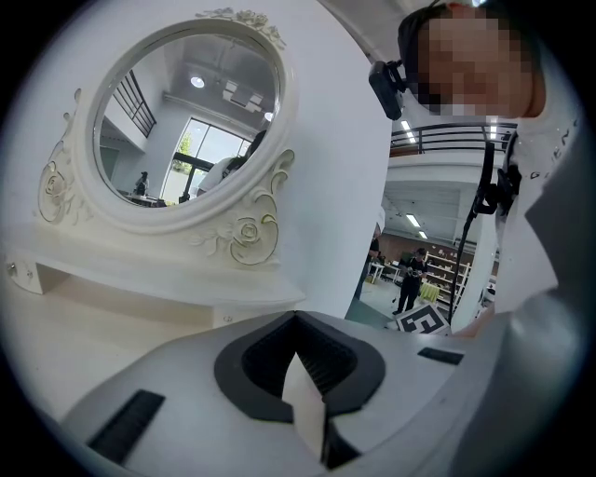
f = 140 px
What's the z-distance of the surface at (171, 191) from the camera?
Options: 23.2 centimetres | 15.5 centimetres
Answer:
23.2 centimetres
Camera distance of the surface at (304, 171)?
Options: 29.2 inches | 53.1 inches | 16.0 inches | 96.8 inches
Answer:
16.0 inches
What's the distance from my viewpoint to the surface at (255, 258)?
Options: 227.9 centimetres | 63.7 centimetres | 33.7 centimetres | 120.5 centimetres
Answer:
33.7 centimetres
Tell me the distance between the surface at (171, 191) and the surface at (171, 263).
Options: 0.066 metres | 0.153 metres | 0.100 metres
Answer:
0.153 metres
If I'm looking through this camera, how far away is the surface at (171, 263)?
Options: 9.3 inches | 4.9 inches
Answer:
9.3 inches
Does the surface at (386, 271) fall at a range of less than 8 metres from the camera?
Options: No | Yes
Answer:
Yes
